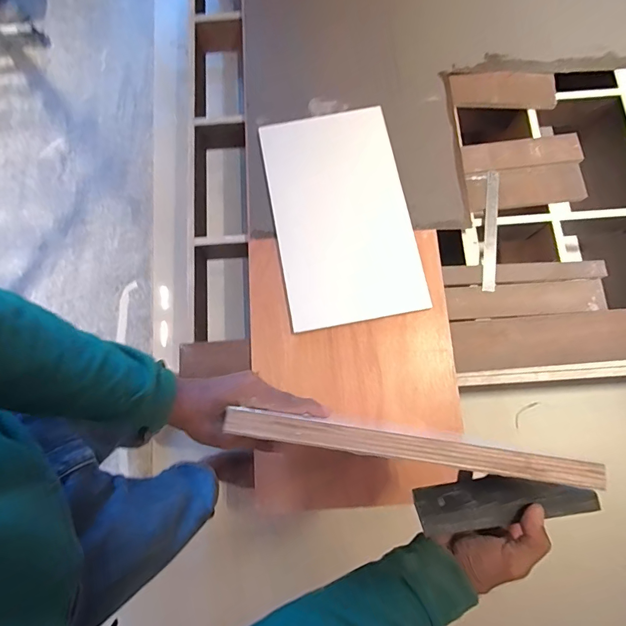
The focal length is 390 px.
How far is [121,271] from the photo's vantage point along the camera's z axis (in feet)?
4.268

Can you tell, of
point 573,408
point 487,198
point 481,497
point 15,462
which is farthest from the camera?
point 573,408

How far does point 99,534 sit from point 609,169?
141.5cm

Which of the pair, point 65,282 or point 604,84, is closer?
point 604,84

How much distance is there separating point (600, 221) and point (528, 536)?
0.950m

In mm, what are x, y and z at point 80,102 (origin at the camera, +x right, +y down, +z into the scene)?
(-859, -779, 1440)

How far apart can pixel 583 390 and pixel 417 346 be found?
690 millimetres

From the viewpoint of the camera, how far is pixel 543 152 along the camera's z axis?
39.47 inches

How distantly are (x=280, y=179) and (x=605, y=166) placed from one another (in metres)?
0.913

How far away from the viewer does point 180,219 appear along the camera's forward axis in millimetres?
1328

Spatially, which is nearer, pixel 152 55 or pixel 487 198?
pixel 487 198

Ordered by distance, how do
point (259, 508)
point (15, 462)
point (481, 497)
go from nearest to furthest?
point (15, 462) < point (481, 497) < point (259, 508)

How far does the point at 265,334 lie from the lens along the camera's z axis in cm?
92.9

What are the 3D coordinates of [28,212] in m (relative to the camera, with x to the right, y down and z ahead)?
(-0.971, -0.342, 1.332)

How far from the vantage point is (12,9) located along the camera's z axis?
56.81 inches

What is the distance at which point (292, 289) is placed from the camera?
0.949 metres

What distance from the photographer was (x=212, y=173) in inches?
48.16

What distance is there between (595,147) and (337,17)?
982mm

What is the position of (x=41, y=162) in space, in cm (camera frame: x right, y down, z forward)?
(-94.9, -52.6, 136.4)

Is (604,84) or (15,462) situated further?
(604,84)

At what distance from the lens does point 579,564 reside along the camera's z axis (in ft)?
3.779

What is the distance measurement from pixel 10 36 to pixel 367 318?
68.30 inches

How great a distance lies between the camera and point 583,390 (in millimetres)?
1209
